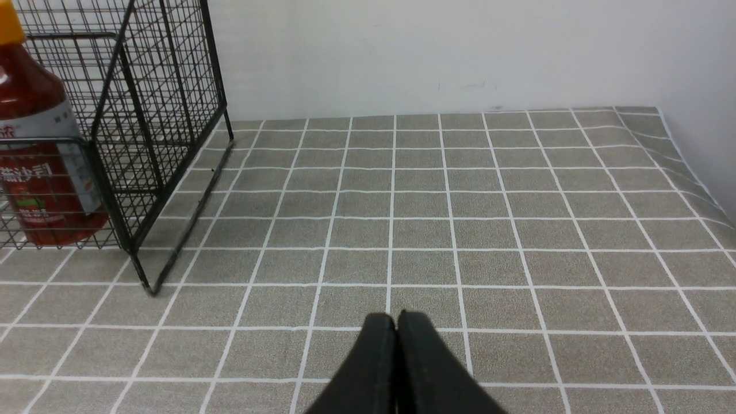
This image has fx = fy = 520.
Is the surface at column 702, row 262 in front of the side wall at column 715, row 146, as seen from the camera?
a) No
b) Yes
b) Yes
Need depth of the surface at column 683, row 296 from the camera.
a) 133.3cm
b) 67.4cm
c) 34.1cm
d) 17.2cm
c) 34.1cm
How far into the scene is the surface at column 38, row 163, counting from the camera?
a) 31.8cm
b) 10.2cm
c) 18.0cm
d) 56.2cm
a) 31.8cm
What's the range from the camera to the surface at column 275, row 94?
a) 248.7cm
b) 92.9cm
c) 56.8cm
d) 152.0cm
c) 56.8cm
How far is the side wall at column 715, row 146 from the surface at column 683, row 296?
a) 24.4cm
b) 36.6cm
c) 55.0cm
b) 36.6cm
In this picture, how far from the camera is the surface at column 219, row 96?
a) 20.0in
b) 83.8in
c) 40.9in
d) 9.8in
a) 20.0in
